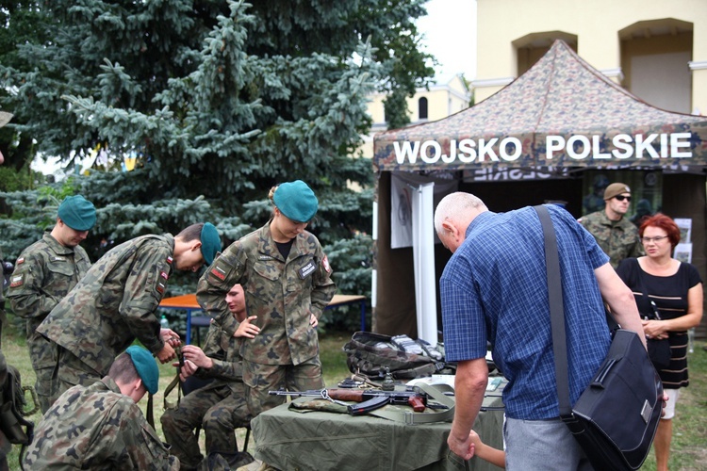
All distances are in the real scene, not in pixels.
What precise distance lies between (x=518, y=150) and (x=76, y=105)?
5.67 metres

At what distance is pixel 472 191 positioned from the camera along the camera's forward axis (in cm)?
979

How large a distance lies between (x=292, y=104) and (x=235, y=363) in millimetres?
6269

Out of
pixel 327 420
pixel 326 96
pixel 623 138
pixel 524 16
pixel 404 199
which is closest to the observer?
pixel 327 420

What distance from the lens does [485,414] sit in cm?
320

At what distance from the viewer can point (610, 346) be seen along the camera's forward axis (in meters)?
2.38

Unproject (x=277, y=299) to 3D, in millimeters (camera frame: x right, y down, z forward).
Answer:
(-430, 361, 4020)

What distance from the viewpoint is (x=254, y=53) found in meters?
10.2

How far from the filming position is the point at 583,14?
50.6ft

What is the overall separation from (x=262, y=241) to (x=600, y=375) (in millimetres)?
2245

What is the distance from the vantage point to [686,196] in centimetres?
896

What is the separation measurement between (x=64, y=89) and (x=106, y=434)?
7.85 metres

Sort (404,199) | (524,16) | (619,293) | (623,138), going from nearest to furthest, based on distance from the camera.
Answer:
(619,293)
(623,138)
(404,199)
(524,16)

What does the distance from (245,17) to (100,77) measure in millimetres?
2260

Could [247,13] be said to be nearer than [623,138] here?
No

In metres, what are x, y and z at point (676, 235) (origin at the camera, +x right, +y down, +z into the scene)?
(2.01, 0.00, 4.41)

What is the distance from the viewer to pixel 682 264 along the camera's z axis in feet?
14.7

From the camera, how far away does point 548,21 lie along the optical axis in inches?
618

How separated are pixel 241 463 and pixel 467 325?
7.26 feet

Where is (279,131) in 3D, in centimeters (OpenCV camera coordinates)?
(-96, -135, 920)

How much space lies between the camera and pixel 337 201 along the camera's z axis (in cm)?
965

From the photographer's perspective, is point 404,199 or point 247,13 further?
point 247,13
